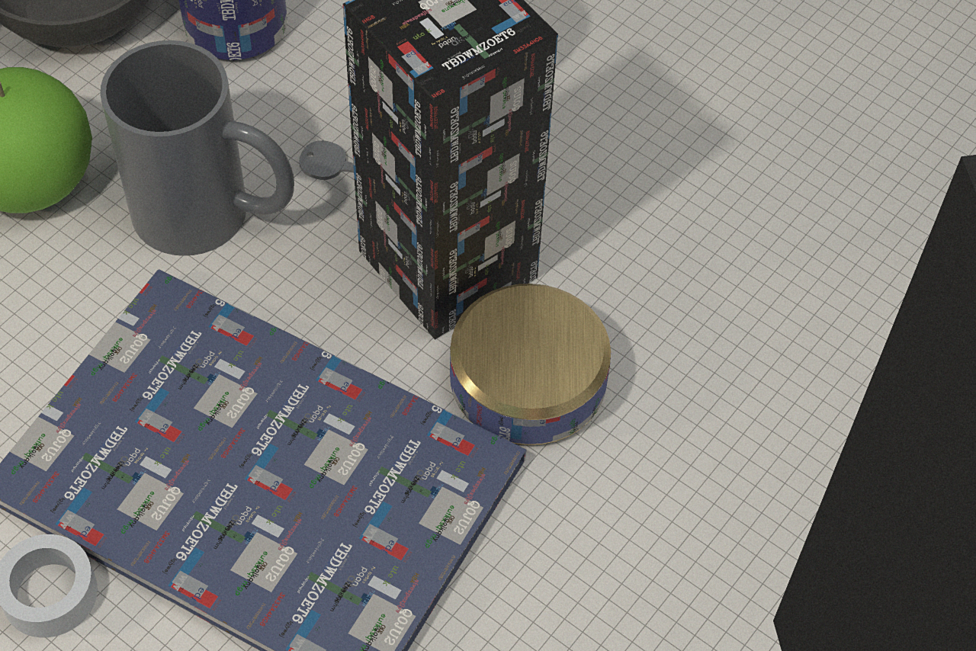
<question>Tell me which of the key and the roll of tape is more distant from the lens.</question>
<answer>the key</answer>
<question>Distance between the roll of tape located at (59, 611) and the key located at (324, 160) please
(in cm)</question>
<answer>31.5 centimetres</answer>
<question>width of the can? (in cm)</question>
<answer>8.3 centimetres</answer>
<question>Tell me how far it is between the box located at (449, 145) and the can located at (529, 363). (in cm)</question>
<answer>14.0 centimetres</answer>
